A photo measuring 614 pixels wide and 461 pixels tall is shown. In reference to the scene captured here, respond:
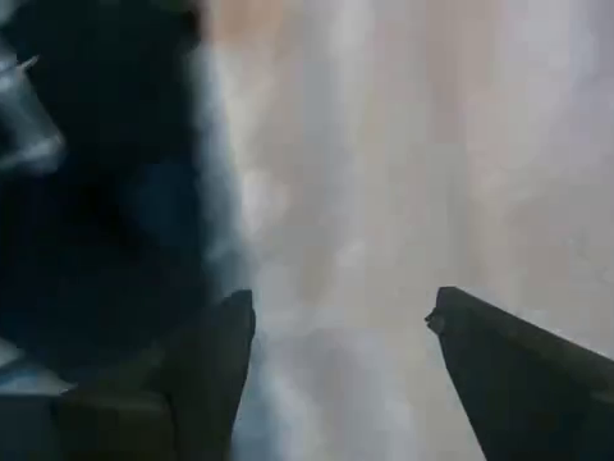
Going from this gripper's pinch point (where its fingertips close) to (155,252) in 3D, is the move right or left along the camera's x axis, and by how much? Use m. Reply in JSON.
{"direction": "left", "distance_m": 0.087}

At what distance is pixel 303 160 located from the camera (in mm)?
209

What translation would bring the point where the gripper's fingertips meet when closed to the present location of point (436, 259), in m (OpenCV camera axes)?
(0.050, -0.006, 0.081)

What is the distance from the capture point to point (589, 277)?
0.170 metres

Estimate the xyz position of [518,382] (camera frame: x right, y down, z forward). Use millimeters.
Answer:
(37, 27, 72)

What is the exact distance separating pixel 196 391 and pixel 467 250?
0.150 metres

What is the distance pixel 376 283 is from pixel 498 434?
123 millimetres

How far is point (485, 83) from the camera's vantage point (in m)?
0.180

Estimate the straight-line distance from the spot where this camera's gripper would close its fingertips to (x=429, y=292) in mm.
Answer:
96

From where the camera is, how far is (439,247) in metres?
0.190

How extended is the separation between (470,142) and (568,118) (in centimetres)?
3.9

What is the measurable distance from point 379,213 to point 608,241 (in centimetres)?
9.3

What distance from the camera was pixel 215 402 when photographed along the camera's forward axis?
2.95 inches

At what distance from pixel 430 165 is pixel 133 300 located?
0.160 meters

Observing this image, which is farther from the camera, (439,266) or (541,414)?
(439,266)

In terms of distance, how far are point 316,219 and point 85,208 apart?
4.67 inches

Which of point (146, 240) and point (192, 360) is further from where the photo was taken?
point (146, 240)

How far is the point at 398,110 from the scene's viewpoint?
0.193 m

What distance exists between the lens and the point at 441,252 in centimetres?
18.9

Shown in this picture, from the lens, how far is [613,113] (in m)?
0.164

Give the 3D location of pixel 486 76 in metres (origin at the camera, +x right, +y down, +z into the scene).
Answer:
(0.078, -0.067, 0.180)

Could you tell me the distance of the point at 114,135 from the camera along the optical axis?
0.209 metres

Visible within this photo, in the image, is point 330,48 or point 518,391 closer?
point 518,391

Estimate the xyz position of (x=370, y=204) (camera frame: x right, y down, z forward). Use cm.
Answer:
(3.0, -1.3, 19.9)

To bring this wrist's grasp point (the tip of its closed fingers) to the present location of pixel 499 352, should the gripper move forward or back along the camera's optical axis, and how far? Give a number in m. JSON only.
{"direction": "back", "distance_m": 0.032}
